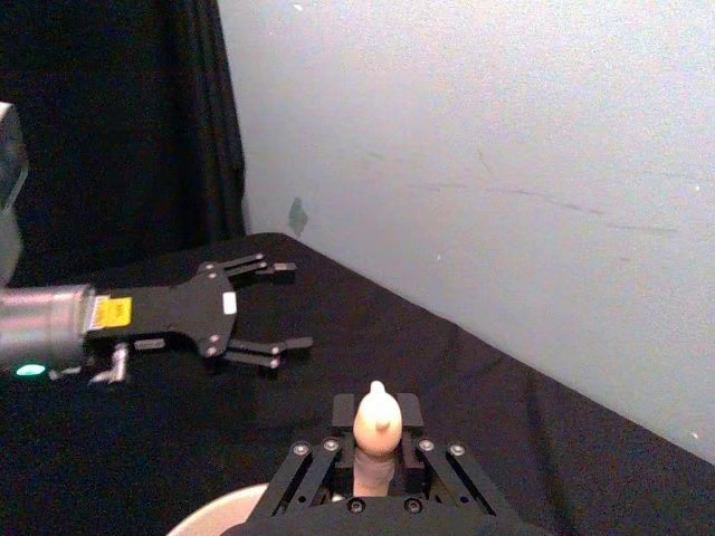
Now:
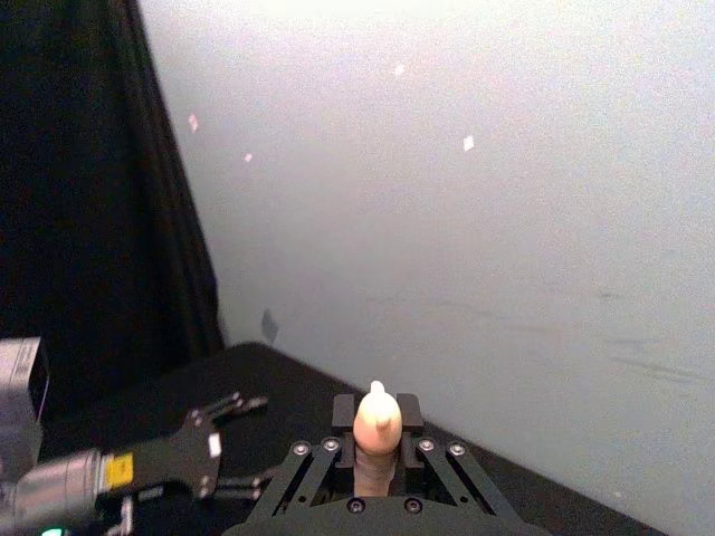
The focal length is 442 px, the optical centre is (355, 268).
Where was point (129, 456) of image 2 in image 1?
[127, 298]
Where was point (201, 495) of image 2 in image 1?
[209, 353]
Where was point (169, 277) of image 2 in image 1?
[194, 151]
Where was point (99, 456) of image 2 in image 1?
[92, 292]
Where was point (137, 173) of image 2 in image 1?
[168, 23]
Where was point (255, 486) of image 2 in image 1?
[274, 354]
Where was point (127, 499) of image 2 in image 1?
[122, 345]
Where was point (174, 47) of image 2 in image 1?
out of view
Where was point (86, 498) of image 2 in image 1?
[73, 335]
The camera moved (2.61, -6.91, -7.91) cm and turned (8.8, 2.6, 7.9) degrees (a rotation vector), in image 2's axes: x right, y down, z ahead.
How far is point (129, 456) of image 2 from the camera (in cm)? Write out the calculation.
Same point in image 1: (127, 298)
Lens distortion: small
With the camera's turn undone = (127, 298) rotated by (-8.8, -2.6, -7.9) degrees = (105, 404)
Shift in y = 404 - 456 = -52 px
Pixels from centre = 404 - 268 = 136 px
Depth = (focal length × move down - pixels from centre × move ahead) / shift = (442 × (-6.91) - 136 × (-7.91)) / (-52) = (-3054.22 - (-1075.76)) / (-52) = -1978.46 / (-52) = 38.0 cm
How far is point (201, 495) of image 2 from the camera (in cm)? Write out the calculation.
Same point in image 1: (209, 353)
Lens distortion: small
With the camera's turn undone = (209, 353) rotated by (-8.8, -2.6, -7.9) degrees = (198, 450)
Shift in y = 450 - 495 = -45 px
Pixels from centre = 450 - 268 = 182 px
Depth = (focal length × move down - pixels from centre × move ahead) / shift = (442 × (-6.91) - 182 × (-7.91)) / (-45) = (-3054.22 - (-1439.62)) / (-45) = -1614.6 / (-45) = 35.9 cm
